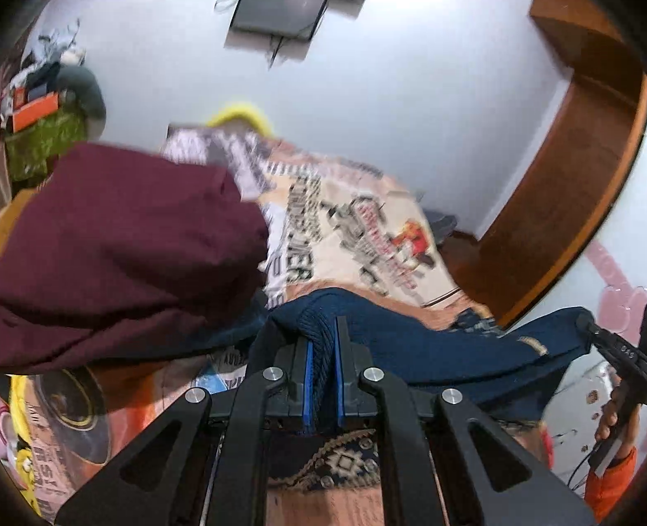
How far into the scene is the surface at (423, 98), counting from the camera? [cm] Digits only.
114.7
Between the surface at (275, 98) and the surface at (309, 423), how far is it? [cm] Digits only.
135.7
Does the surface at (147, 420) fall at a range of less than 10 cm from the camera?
No
